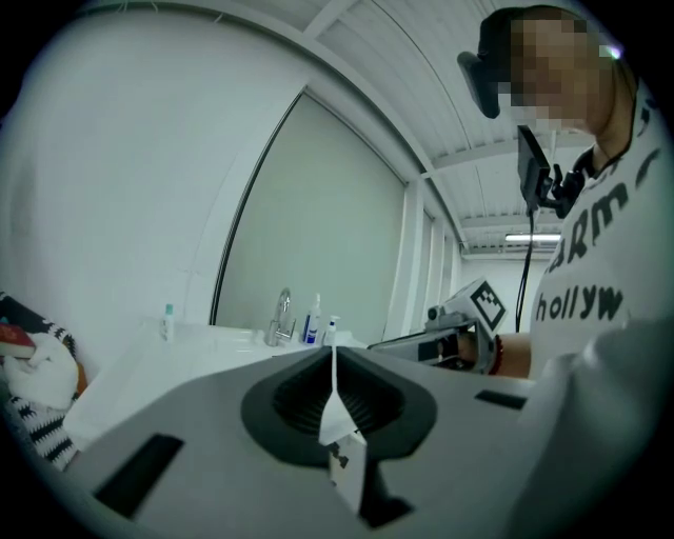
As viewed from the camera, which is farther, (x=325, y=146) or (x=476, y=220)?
(x=476, y=220)

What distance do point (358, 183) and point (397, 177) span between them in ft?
2.542

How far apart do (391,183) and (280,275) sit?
1.515 meters

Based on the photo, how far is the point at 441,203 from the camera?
2162mm

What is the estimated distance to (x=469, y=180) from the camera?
1.660 metres

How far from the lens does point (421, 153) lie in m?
1.377

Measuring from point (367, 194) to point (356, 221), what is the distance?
31.1 centimetres

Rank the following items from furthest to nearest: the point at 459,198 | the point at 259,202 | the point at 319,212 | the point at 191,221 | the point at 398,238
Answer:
1. the point at 459,198
2. the point at 398,238
3. the point at 319,212
4. the point at 259,202
5. the point at 191,221

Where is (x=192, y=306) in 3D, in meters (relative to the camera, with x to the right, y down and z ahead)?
(-0.532, 0.142, 0.470)

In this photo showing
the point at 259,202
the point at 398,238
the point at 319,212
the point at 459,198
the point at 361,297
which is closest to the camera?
the point at 259,202

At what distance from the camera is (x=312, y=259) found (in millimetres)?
1005

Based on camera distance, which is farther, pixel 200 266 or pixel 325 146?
pixel 325 146

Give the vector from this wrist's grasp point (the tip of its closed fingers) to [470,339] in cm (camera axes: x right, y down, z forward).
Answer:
(14.0, 2.4, 2.4)

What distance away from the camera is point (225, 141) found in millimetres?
498

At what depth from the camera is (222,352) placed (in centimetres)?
41.8

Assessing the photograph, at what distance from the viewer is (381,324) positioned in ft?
5.039

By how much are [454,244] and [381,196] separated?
244.9cm

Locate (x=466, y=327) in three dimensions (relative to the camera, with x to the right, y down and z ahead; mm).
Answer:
(146, 65, 141)

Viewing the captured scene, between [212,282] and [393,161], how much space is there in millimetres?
1935

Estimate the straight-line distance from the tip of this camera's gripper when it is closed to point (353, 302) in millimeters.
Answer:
1174

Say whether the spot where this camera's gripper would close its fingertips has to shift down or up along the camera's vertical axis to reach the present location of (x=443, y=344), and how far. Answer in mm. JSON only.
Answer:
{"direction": "down", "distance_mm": 28}

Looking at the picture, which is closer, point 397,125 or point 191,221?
point 191,221

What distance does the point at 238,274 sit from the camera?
736 mm

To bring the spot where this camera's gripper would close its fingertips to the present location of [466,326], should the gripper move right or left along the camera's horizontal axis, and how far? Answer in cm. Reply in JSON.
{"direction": "right", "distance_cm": 13.7}

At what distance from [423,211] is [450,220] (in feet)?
2.714

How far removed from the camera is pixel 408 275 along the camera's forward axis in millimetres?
1559

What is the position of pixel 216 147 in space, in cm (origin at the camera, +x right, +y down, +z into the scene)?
(-49.5, -51.1, 47.8)
